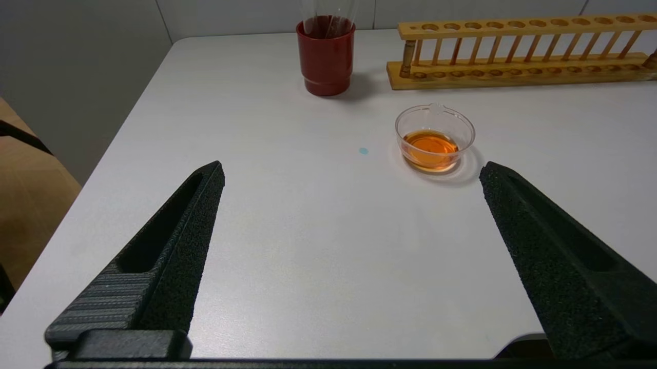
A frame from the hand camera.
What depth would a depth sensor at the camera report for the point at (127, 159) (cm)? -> 41.4
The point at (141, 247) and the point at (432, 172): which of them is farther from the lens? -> point at (432, 172)
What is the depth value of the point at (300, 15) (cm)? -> 63.9
